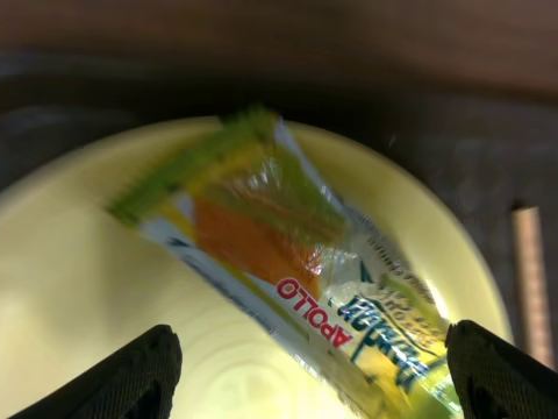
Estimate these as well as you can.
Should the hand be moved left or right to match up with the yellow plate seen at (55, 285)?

left

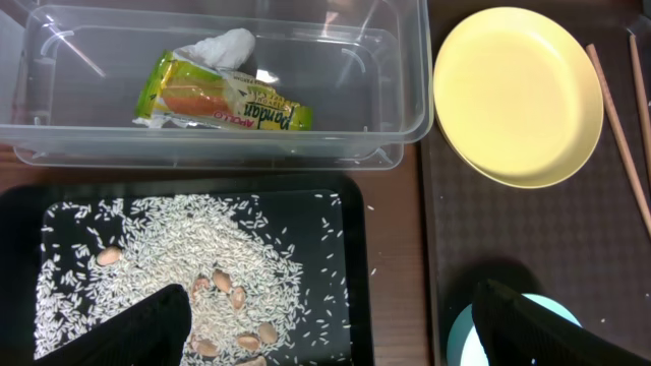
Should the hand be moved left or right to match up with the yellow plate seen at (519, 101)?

right

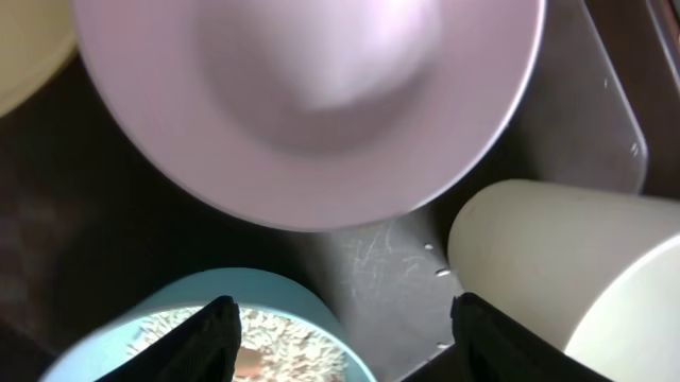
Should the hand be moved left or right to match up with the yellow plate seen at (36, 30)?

left

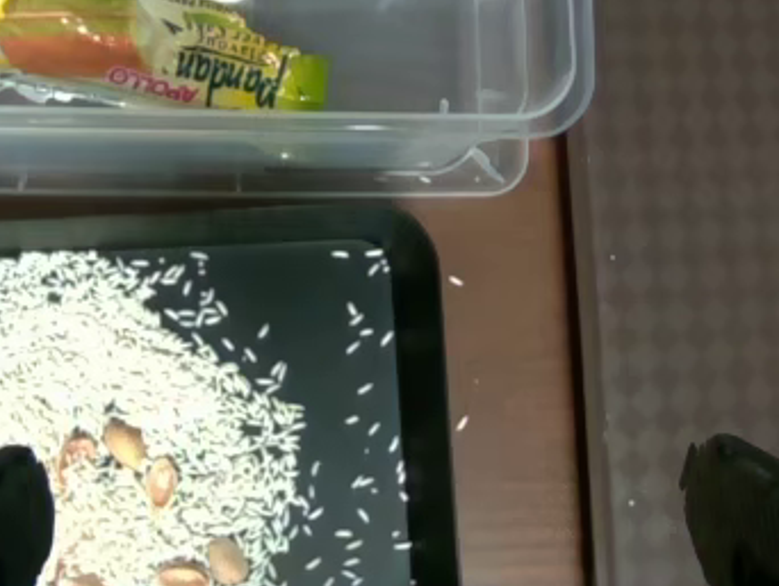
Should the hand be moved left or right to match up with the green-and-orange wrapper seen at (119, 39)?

left

